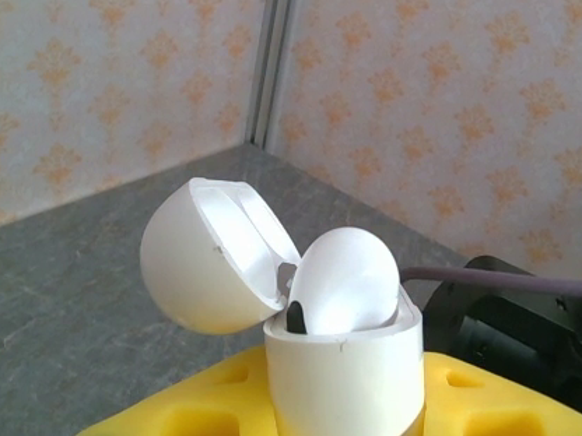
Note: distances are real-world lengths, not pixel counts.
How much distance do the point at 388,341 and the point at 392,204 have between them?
0.780 metres

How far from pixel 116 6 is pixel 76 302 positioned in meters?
0.334

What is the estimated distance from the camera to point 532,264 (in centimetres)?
72.6

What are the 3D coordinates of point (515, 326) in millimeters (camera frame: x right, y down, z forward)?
(108, 52, 260)

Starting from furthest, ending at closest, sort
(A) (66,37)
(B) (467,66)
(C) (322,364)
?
(B) (467,66), (A) (66,37), (C) (322,364)

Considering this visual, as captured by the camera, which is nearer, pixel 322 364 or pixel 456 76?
pixel 322 364

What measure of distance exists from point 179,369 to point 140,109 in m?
0.375

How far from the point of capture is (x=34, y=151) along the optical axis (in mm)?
641

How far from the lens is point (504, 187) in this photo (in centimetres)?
71.4

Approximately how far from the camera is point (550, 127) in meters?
0.650

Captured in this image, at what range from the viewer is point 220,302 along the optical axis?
0.091 m

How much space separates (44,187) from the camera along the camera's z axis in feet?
2.209

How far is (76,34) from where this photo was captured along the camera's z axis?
0.612m

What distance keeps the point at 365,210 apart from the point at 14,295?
443mm

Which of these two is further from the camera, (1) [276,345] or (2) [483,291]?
(2) [483,291]

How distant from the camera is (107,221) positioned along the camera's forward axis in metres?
0.656

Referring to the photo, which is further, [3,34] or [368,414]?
[3,34]

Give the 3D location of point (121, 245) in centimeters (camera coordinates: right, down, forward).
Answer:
(-18.5, 2.9, 62.6)

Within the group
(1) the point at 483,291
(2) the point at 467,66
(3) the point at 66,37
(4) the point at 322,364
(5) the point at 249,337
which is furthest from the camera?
(2) the point at 467,66

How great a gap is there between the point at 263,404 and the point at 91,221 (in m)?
0.619

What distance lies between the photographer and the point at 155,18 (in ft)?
2.237

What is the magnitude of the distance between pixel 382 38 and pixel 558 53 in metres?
0.240

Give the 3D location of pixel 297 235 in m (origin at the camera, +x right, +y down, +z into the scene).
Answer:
(0.009, 0.021, 0.700)
